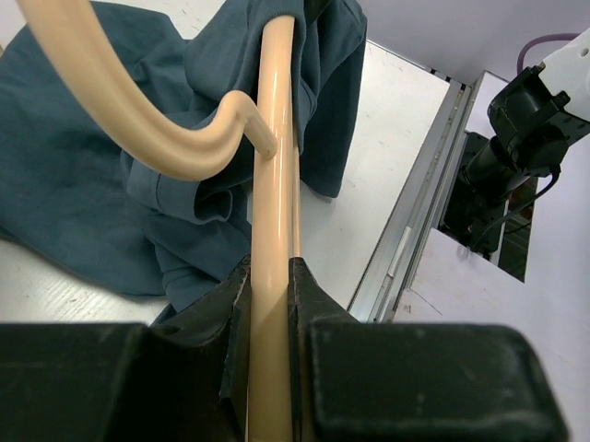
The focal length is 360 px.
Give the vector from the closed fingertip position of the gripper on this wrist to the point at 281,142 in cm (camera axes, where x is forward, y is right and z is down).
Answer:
(-2.4, 0.3, -4.5)

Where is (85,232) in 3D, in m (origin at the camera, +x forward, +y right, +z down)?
(0.309, -0.175, 0.007)

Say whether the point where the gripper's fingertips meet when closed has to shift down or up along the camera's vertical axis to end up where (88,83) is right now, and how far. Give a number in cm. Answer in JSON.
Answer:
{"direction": "up", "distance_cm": 3.7}

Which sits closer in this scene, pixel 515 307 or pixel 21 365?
pixel 21 365

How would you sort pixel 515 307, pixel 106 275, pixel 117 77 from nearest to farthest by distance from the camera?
pixel 117 77
pixel 106 275
pixel 515 307

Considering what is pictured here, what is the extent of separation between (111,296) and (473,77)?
2.231 ft

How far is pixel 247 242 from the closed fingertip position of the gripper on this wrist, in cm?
16.2

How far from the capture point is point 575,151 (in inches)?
22.67

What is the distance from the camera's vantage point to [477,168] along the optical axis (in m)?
0.441

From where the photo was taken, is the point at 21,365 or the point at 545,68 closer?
the point at 21,365

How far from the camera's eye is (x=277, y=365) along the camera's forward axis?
9.9cm

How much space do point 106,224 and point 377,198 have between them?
288 mm

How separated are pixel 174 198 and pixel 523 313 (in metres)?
0.379

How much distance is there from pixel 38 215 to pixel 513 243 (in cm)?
50.7

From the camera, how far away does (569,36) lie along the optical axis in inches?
21.74

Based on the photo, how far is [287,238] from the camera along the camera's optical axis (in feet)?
0.387

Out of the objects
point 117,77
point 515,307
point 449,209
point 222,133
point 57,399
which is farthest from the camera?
point 449,209

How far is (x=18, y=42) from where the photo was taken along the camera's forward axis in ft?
1.119

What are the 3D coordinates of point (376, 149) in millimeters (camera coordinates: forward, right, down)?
(471, 115, -98)

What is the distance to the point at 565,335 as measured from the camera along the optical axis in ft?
1.257

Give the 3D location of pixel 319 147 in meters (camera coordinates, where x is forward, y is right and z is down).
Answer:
(0.348, 0.030, -0.074)

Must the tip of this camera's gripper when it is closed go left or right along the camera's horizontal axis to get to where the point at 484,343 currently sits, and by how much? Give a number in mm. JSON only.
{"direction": "right", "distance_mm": 23}

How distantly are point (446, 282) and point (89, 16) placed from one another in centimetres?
39.5

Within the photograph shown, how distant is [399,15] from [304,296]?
2.236 ft

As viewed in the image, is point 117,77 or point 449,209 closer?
point 117,77

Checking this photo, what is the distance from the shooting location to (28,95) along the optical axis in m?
0.324

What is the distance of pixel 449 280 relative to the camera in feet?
1.258
